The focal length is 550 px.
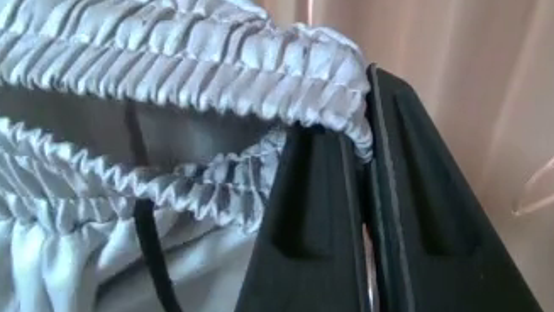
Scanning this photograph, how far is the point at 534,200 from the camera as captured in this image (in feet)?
2.449

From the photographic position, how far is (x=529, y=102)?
640mm

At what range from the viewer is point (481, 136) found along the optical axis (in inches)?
27.96

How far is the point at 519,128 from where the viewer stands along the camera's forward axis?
67.3 cm

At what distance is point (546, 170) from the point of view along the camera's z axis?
692mm

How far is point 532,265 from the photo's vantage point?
838mm

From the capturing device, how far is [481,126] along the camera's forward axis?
697mm

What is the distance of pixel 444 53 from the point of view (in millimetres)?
649

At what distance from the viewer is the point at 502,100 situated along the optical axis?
2.155ft
